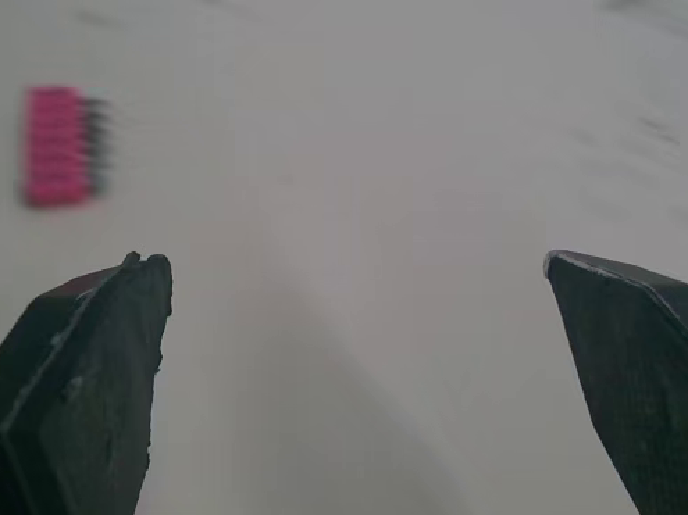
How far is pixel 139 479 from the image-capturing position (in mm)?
79

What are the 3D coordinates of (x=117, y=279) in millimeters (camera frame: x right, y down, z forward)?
(-32, 3, 76)

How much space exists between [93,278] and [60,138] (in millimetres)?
129

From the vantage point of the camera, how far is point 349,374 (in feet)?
0.47

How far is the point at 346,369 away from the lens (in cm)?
14.5

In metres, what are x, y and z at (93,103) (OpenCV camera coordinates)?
(-0.092, -0.057, 0.196)

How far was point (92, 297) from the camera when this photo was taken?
0.07 m

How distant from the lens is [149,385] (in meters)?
0.09

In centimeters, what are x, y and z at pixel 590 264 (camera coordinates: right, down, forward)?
(3.8, 0.1, 8.6)

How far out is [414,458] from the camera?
130 millimetres

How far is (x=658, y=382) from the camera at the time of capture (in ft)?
0.23

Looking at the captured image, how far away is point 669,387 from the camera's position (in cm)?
6.8

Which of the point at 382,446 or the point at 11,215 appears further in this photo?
the point at 11,215

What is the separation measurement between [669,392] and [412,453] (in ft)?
0.24

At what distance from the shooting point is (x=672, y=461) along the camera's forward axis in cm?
6.8

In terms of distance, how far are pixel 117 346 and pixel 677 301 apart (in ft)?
0.24

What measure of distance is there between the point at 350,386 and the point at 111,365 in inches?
3.20

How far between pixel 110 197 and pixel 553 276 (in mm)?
136
